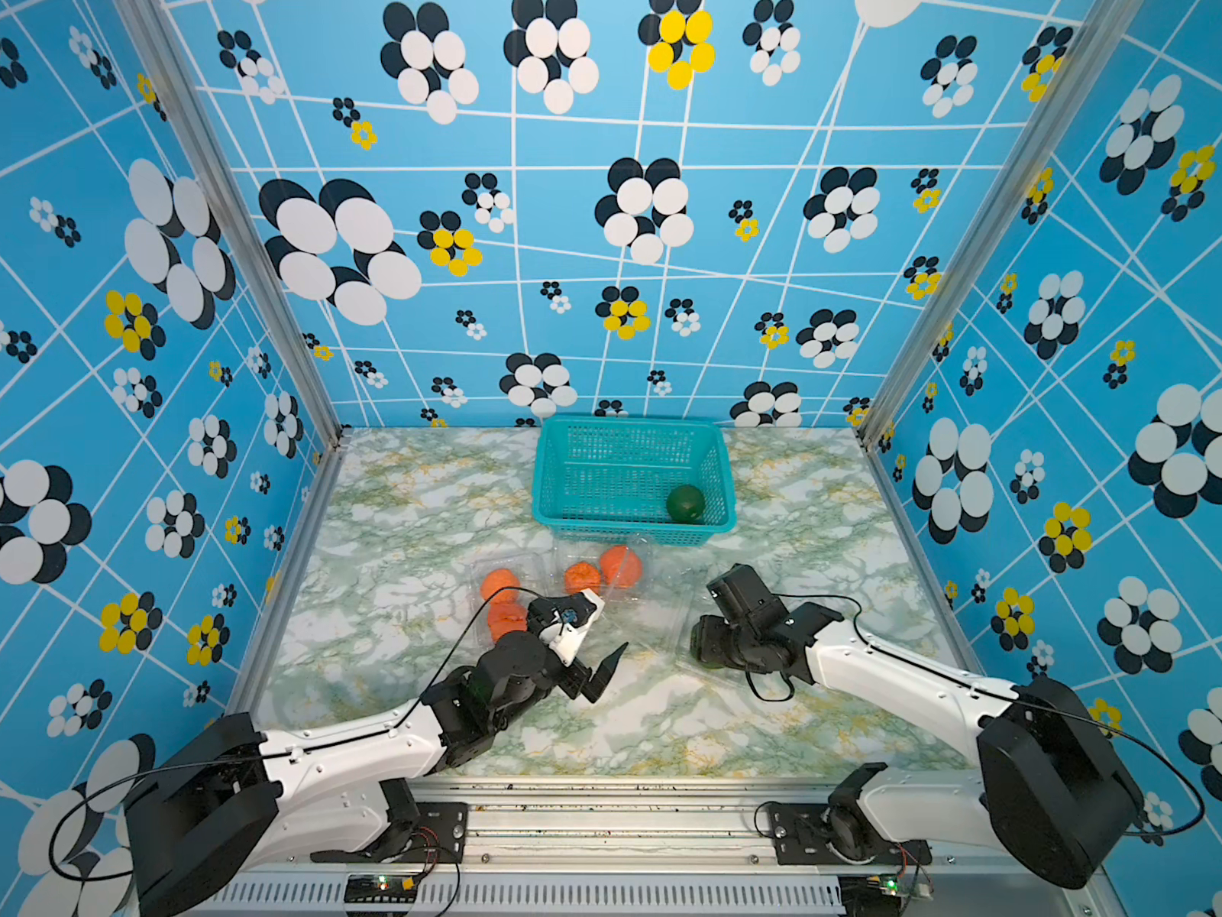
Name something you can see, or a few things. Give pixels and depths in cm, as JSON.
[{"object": "aluminium corner post", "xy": [155, 32], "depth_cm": 70.1}]
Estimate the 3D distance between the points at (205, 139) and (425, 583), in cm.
74.2
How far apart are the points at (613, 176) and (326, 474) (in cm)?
82.1
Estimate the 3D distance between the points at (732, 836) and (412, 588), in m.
0.622
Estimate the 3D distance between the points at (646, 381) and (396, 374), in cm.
51.7
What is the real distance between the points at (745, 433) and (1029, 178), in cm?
60.0
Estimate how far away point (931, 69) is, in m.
0.761
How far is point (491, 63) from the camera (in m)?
0.761
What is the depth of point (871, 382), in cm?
116.6
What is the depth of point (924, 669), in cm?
51.4
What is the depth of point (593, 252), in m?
0.957
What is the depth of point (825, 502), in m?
1.109
